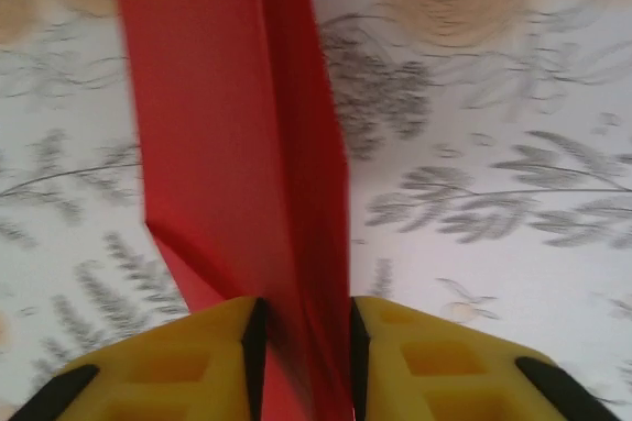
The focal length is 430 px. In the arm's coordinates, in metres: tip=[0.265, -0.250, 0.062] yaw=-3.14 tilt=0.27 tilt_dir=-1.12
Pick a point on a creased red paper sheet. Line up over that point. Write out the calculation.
Creased red paper sheet: at (246, 174)
Spot straight below the gripper: (317, 253)
Offset right in the image ≈ -0.021 m
Offset up in the image ≈ 0.022 m
Image right, in the arm's axes = (cos(yaw), sin(yaw)) = (cos(-3.14), sin(-3.14)) = (-1.000, -0.002)
Image up, in the arm's axes = (-sin(yaw), cos(yaw)) = (0.002, -1.000)
Move = offset right × image right + offset up × image up = -0.021 × (-1.000, -0.002) + 0.022 × (0.002, -1.000) = (0.021, -0.022) m
Target = tip + move = (0.265, -0.250) + (0.021, -0.022) = (0.286, -0.272) m
Distance to move = √(0.021² + (-0.022)²) = 0.030 m
Lined up before the move (within 0.02 m)? 0.030 ≥ 0.02, so no
